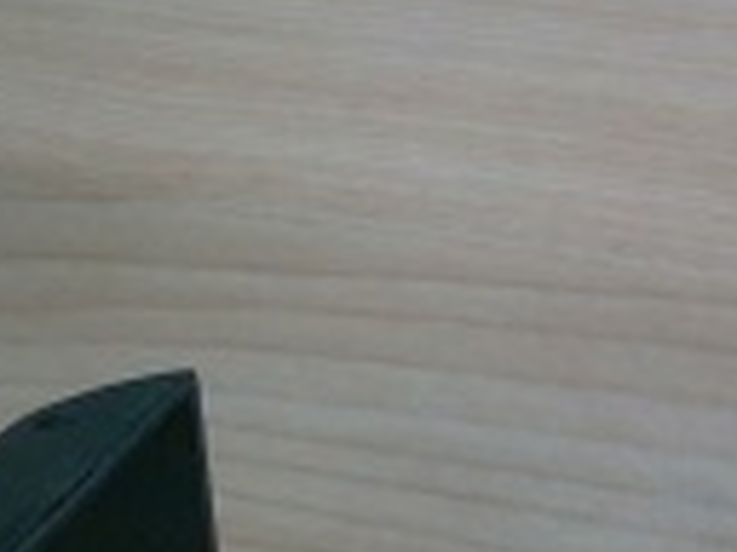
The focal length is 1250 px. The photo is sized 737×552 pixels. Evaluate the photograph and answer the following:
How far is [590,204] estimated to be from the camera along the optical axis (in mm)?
188

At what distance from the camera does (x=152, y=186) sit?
216 millimetres

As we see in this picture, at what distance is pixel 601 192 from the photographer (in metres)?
0.189

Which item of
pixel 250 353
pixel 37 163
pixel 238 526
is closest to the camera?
pixel 238 526

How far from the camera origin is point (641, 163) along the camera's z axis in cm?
19.2

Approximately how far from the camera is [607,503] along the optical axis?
15.2 centimetres

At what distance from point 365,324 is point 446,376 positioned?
1.6 centimetres

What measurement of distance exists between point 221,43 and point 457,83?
0.048m

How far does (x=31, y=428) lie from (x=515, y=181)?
0.116m

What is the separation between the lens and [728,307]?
16.8 cm

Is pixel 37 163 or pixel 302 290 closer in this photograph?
pixel 302 290

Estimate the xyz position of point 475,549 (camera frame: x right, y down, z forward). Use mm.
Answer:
(13, 33, 153)

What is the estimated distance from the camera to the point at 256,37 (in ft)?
0.784

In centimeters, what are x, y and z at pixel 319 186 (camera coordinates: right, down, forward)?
(-0.7, -1.4, 20.6)

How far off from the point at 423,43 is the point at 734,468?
10.6 cm

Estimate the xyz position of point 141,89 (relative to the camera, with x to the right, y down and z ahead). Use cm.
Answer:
(-3.8, -3.2, 23.5)

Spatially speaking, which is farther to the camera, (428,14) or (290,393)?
(428,14)

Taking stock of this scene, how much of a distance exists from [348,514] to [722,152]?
80mm

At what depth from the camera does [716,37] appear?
20.9cm

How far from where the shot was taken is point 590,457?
0.515ft

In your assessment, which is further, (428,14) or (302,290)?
(428,14)

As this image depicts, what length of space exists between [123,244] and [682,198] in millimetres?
87

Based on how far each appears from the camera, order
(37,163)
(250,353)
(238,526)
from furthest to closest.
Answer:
1. (37,163)
2. (250,353)
3. (238,526)
